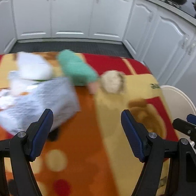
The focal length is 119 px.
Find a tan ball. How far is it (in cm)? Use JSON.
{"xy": [113, 82], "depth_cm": 24.4}
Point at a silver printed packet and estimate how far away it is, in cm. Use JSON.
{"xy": [42, 101], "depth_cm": 16.3}
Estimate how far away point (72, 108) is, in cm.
20.7
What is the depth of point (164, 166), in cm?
15.1
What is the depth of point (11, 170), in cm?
12.5
